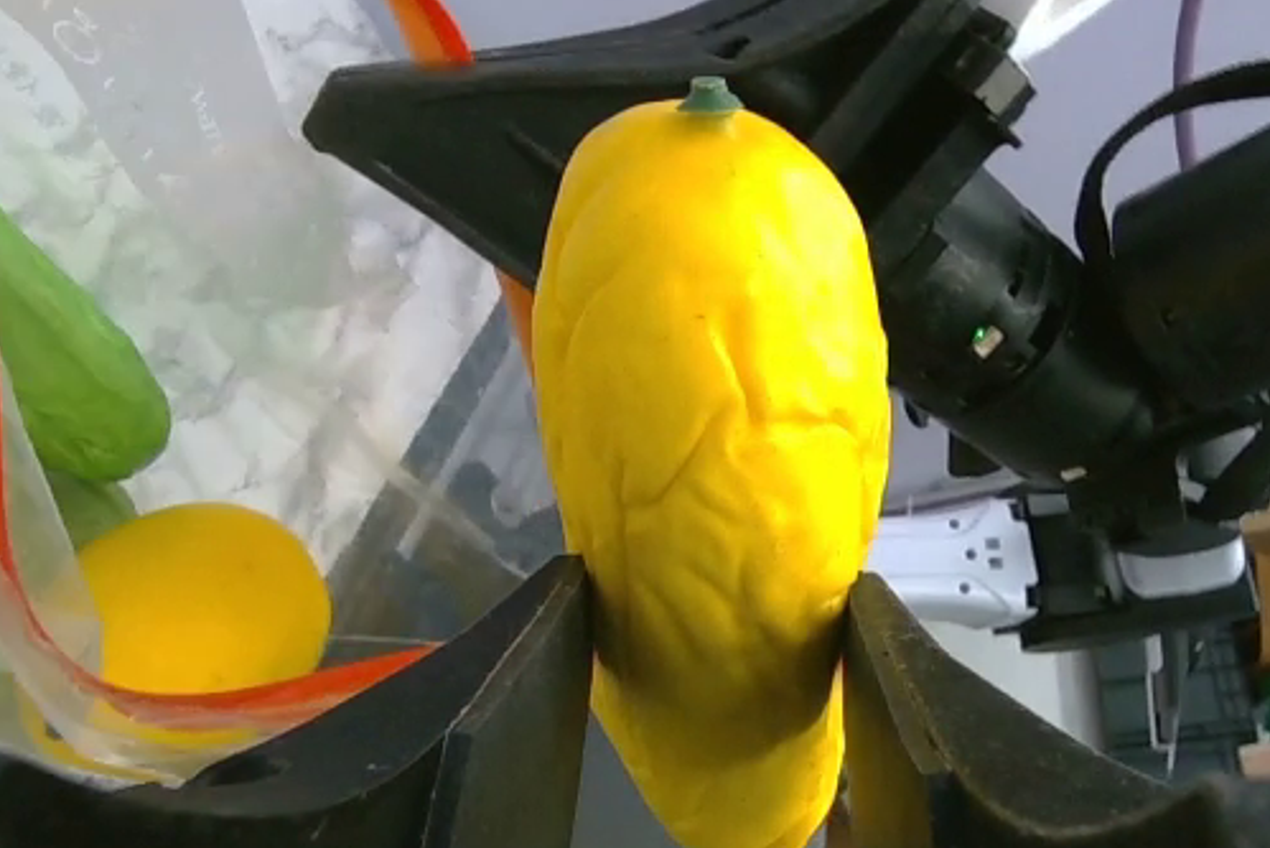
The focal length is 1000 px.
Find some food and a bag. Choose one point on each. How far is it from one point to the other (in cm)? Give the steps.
Food: at (713, 413), depth ≈ 11.3 cm
Bag: at (125, 82), depth ≈ 43.3 cm
Difference in the image plane ≈ 31.7 cm
Depth difference = 43.3 − 11.3 = 32.0 cm
Distance = √(difference in the image plane² + depth difference²) = √(31.7² + 32.0²) = 45.0 cm
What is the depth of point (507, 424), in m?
0.646
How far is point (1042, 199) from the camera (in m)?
0.682
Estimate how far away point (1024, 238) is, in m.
0.231
